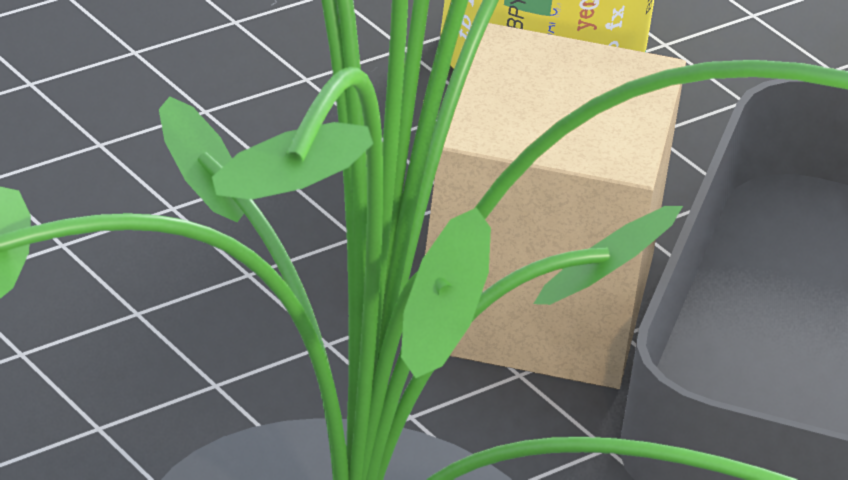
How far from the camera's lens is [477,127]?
1236 millimetres

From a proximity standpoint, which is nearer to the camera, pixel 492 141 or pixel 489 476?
pixel 489 476

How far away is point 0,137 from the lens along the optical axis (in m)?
1.35

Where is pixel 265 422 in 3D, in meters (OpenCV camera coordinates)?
(-0.053, 0.061, 1.229)

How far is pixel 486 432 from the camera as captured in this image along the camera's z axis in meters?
1.24

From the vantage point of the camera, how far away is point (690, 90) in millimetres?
1430

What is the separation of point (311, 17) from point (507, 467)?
0.28 meters

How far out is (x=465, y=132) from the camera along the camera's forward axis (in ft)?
4.05

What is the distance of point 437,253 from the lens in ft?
3.02

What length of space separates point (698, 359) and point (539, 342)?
2.34 inches

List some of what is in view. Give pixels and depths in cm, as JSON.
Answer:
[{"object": "box", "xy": [556, 194], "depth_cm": 122.5}]

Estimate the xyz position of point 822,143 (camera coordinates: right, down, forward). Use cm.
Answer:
(14.9, -3.6, 137.4)

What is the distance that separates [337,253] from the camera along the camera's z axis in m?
1.31

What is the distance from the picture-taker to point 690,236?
1274 mm

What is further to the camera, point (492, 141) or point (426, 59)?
point (426, 59)

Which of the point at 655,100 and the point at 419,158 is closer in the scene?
the point at 419,158

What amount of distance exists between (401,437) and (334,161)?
0.29 m

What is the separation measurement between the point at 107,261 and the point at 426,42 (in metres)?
0.20
